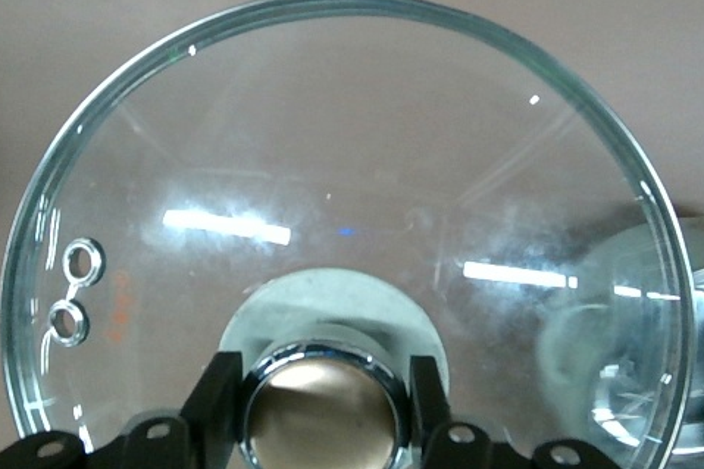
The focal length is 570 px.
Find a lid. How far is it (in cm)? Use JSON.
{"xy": [203, 230], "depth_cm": 22.0}
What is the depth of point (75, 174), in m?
0.202
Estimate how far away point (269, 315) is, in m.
0.165
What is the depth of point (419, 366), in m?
0.150
